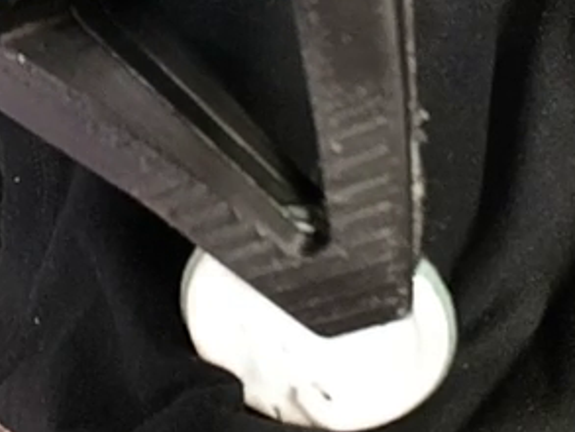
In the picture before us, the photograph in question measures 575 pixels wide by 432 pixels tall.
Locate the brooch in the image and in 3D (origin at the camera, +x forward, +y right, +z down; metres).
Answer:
(371, 378), at (0.103, 0.013, 0.025)

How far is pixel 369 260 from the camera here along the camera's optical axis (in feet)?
0.28

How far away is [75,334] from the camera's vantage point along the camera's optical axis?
0.18 m

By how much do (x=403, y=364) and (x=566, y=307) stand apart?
0.07 m

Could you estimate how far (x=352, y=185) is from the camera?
78 mm

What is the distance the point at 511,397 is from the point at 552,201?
0.05 meters

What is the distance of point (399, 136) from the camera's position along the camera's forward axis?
0.239ft

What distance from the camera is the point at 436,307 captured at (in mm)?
96

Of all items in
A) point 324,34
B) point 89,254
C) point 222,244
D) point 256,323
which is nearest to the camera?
point 324,34

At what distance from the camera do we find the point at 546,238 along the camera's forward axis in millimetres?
156

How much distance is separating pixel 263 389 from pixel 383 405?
2.1 cm

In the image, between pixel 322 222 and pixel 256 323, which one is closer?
pixel 322 222

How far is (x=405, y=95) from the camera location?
0.07 metres

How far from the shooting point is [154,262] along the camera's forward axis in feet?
0.55

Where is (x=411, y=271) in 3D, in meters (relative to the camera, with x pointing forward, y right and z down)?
(0.086, 0.016, 0.007)

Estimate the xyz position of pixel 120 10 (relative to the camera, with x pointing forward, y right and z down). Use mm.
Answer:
(91, -24, -29)

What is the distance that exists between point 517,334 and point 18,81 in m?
0.14

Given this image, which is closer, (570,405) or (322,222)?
(322,222)
